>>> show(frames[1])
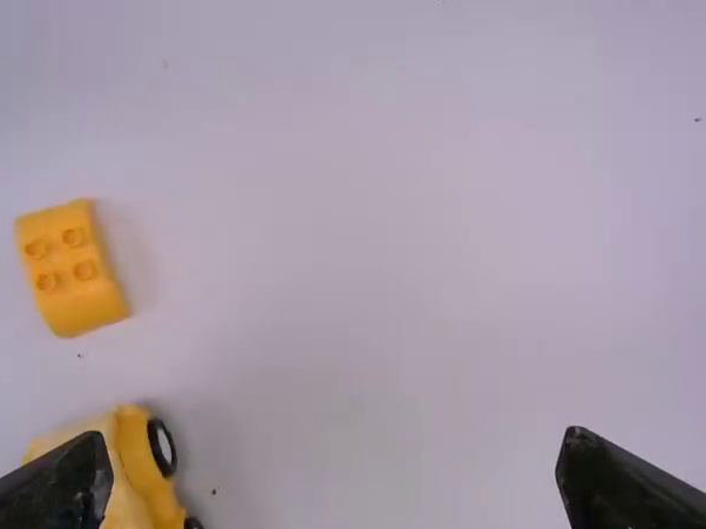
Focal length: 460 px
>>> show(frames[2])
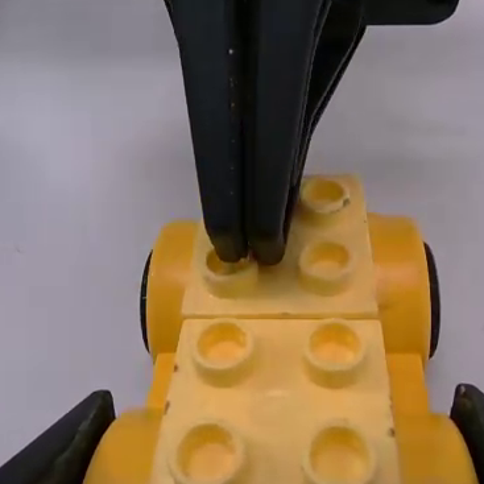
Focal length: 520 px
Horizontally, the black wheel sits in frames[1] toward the left.
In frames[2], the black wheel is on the right.
